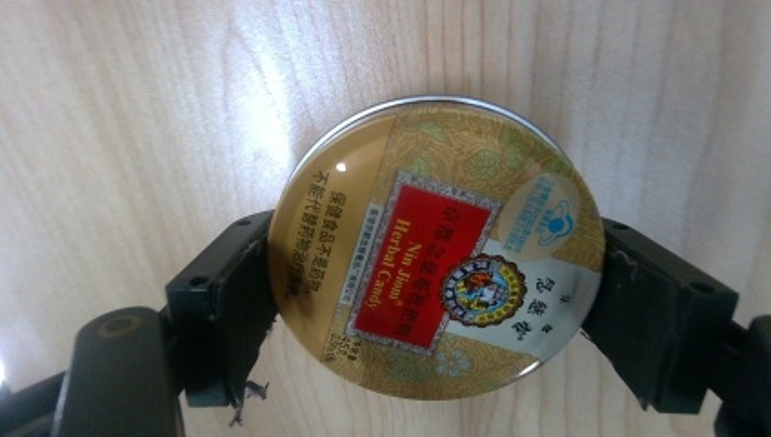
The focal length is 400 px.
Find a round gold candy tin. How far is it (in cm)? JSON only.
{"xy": [437, 241], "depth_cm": 7.6}
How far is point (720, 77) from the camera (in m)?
0.091
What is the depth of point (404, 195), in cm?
7.2
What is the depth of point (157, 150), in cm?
10.9
